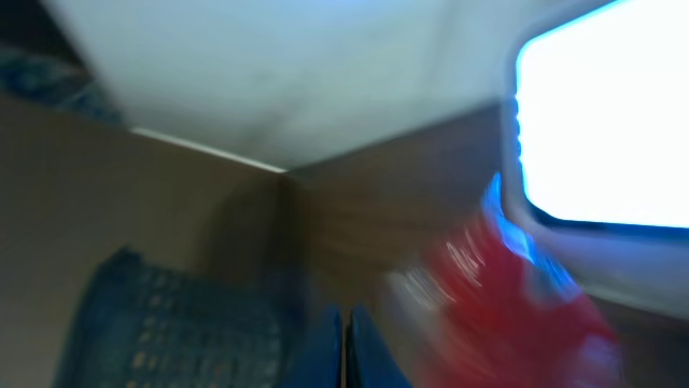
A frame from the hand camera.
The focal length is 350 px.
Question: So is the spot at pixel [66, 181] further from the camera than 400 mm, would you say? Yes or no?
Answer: Yes

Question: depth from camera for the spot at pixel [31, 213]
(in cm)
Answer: About 66 cm

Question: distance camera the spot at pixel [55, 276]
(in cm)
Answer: About 66 cm

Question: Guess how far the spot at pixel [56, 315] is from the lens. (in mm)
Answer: About 658 mm

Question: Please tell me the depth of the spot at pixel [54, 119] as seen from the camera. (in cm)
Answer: About 69 cm

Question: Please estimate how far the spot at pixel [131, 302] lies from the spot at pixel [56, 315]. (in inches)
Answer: About 15 in

